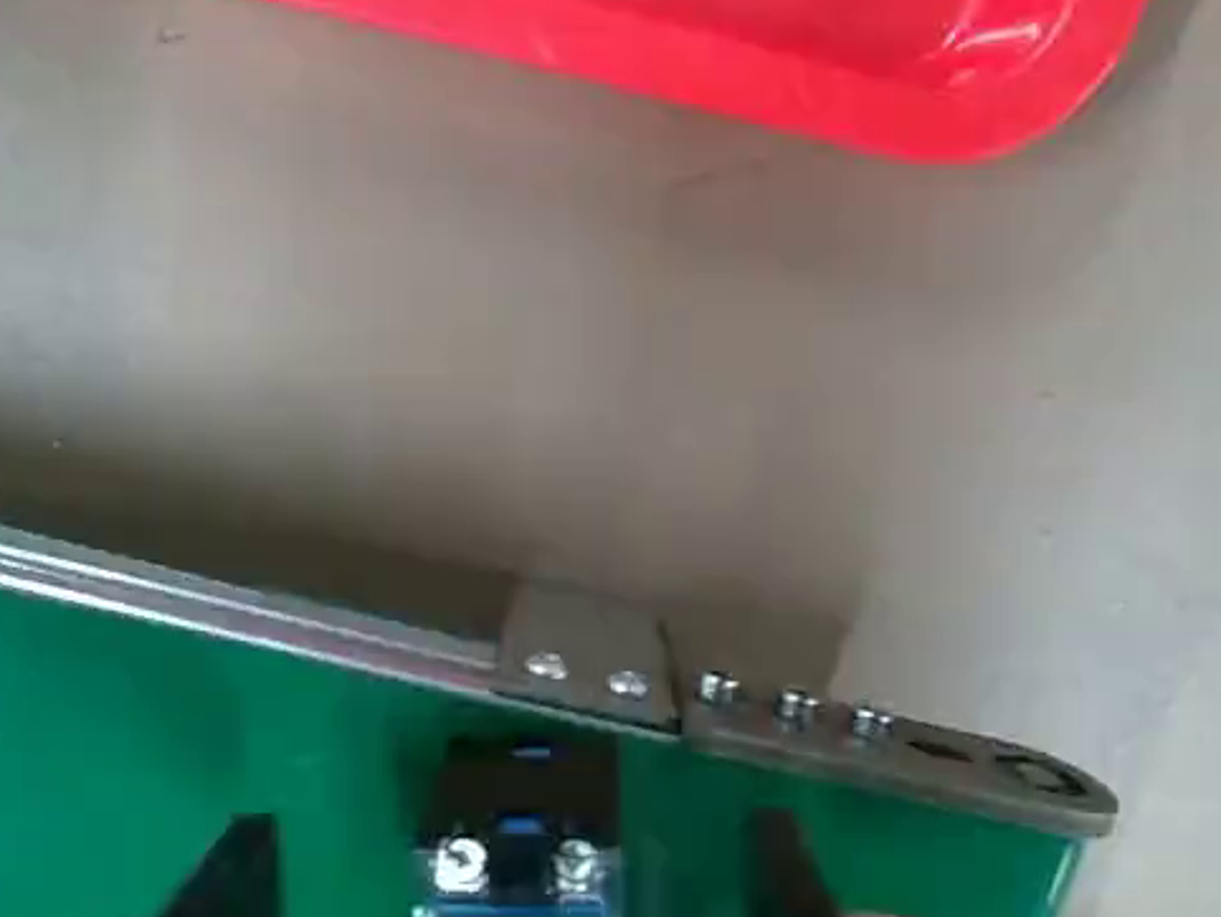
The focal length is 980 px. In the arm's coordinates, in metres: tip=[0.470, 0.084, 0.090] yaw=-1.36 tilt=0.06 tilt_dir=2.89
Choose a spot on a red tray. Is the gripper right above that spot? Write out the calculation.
Red tray: at (900, 18)
Going straight down, the gripper lands at: (519, 836)
Gap right in the picture ≈ 0.076 m
Gap up in the picture ≈ 0.143 m
Picture right, in the arm's axes = (cos(yaw), sin(yaw)) = (cos(-1.36), sin(-1.36)) = (0.209, -0.978)
Picture up, in the arm's axes = (-sin(yaw), cos(yaw)) = (0.978, 0.209)
Move = gap right * picture right + gap up * picture up = 0.076 * (0.209, -0.978) + 0.143 * (0.978, 0.209) = (0.156, -0.044) m
New position = tip + move = (0.470, 0.084) + (0.156, -0.044) = (0.626, 0.040) m
Distance to move = sqrt(0.156^2 + (-0.044)^2) = 0.162 m
Lined up (within 0.02 m)? 0.162 >= 0.02, so no
